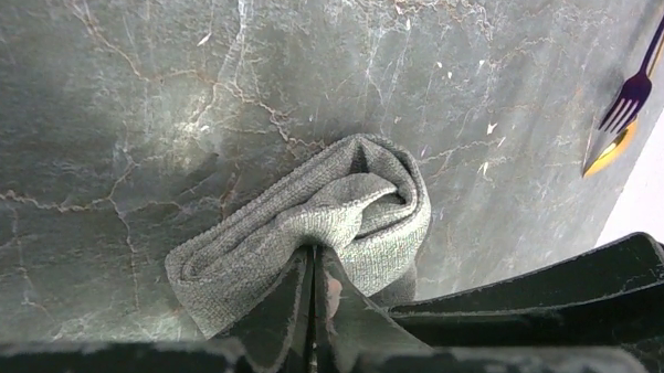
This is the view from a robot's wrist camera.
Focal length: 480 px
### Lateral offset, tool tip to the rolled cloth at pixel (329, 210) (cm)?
0.5 to the right

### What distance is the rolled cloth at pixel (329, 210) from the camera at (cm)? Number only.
13.5

